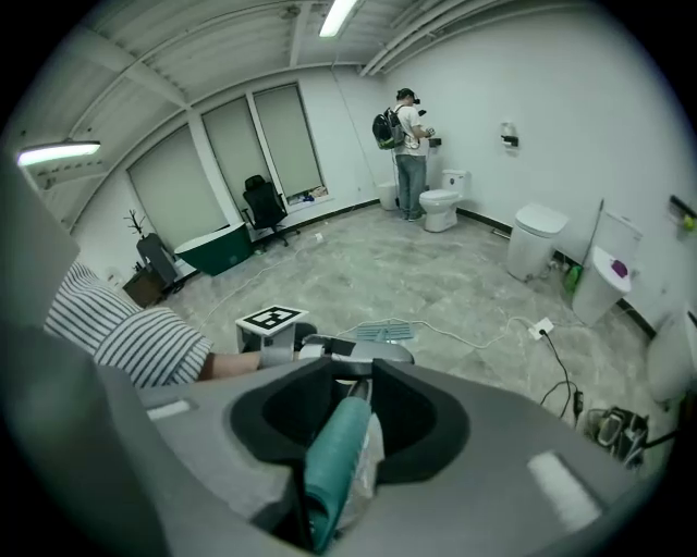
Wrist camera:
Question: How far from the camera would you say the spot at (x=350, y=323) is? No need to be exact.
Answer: 1.1 m

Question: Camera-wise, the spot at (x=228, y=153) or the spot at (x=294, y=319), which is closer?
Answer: the spot at (x=294, y=319)

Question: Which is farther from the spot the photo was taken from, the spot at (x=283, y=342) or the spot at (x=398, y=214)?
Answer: the spot at (x=398, y=214)

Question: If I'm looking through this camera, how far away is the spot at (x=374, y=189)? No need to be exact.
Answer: 3.0 m

